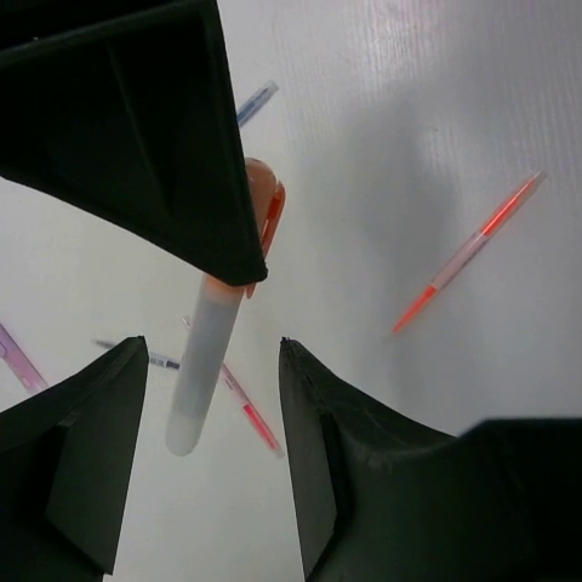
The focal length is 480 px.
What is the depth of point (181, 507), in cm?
48.5
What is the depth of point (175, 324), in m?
0.460
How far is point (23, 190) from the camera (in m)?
0.539
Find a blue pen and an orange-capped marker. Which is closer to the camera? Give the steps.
Blue pen: at (258, 100), depth ≈ 39.2 cm
Orange-capped marker: at (520, 194), depth ≈ 31.3 cm
Compare the depths: 31.3 < 39.2
Answer: orange-capped marker
